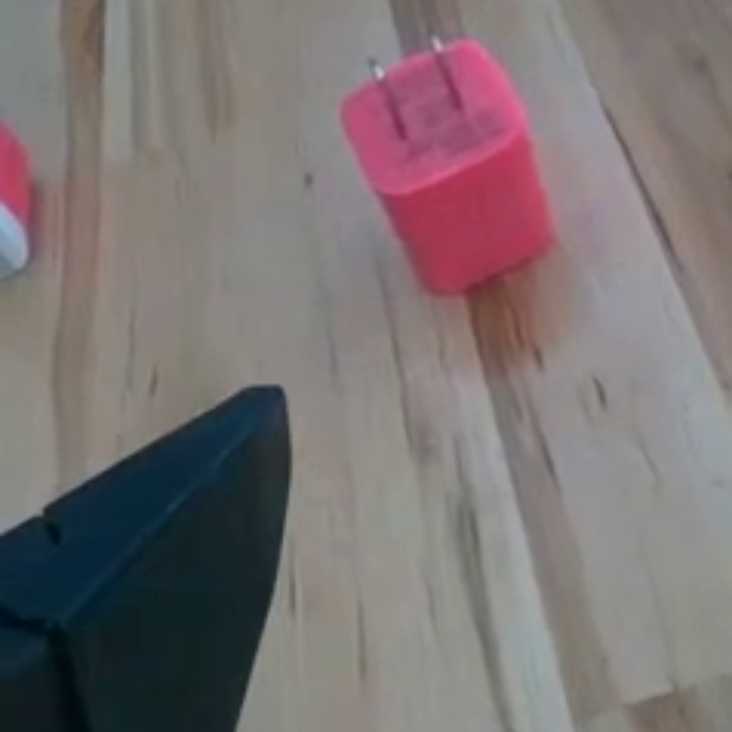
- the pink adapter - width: 3 cm.
